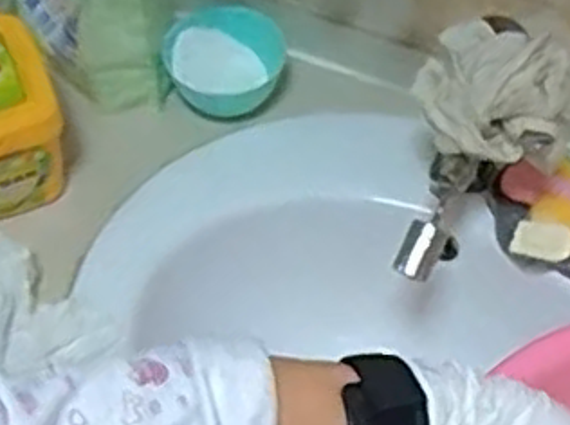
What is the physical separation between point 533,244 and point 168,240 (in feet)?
0.936

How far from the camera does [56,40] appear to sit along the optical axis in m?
0.897

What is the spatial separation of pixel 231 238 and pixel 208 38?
7.51 inches

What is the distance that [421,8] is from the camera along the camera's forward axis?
88.2 cm

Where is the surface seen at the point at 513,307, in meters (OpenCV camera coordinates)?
(0.181, 0.075, 0.824)

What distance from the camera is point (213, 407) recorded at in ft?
1.285

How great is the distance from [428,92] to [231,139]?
21.1cm

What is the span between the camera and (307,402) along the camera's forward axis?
41.7 cm

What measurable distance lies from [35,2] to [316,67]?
0.820 ft

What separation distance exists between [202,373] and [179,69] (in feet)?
1.778

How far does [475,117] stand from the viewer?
70.9 centimetres

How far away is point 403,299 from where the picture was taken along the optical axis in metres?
0.863

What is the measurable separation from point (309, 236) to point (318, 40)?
0.186 m

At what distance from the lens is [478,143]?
2.341 ft

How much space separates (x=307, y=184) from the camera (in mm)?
854

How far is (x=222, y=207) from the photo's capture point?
84.0 centimetres

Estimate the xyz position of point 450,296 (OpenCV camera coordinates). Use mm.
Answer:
(135, 69, 851)

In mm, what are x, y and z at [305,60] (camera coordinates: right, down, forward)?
(18, -132, 924)
